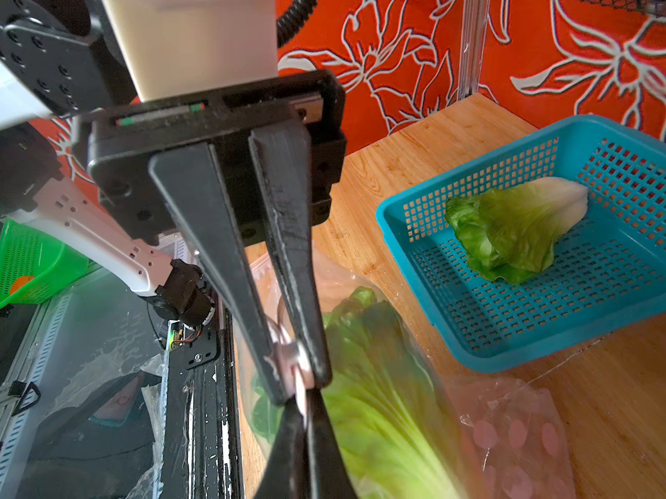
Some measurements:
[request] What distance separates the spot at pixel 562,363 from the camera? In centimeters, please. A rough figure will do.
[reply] approximately 38 cm
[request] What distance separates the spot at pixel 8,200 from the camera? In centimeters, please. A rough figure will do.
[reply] approximately 26 cm
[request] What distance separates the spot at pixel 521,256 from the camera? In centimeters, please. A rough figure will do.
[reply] approximately 40 cm
